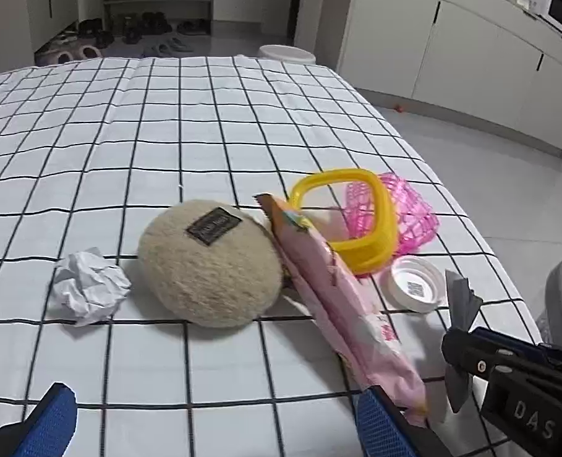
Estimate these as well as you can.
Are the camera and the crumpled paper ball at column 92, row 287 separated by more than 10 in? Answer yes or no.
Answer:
No
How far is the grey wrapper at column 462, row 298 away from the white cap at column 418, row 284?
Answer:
My estimate is 4.9 cm.
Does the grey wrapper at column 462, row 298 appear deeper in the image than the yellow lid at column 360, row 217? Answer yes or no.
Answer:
No
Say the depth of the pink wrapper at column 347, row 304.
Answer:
I'd estimate 16.8 cm.
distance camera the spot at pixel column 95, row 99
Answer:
Roughly 37.7 cm.
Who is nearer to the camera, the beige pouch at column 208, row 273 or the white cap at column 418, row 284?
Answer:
The beige pouch is closest.
